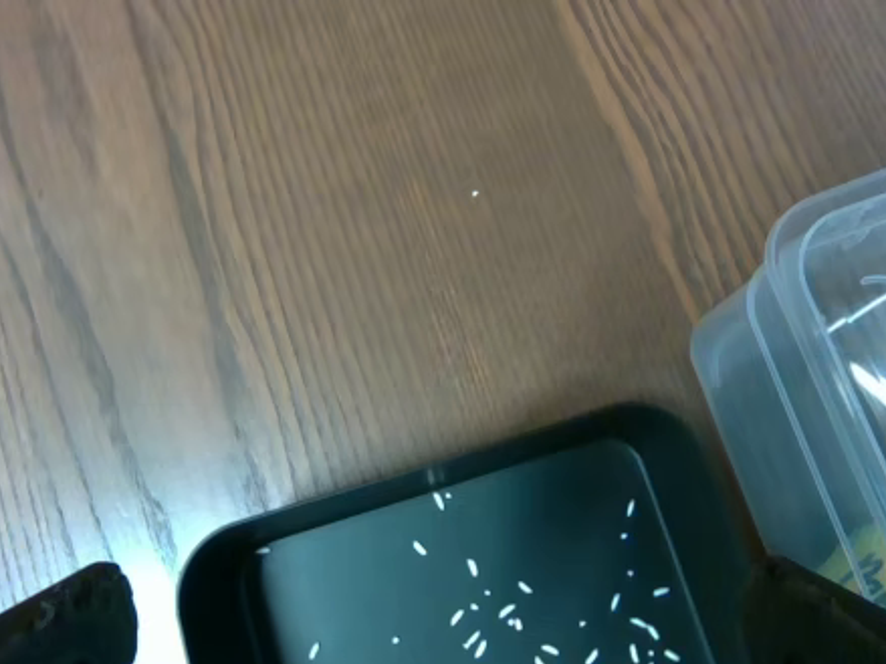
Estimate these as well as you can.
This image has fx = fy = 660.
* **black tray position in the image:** <327, 586>
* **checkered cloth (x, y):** Checkered cloth not visible.
